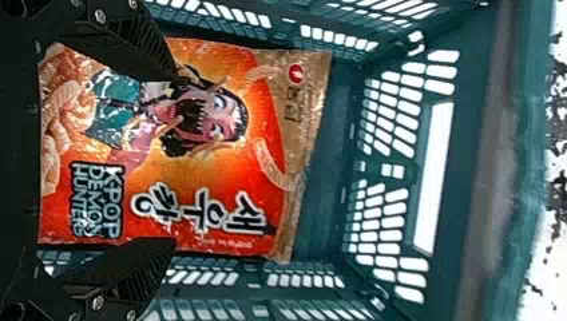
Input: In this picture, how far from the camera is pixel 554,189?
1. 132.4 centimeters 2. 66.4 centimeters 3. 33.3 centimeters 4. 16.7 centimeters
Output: 1
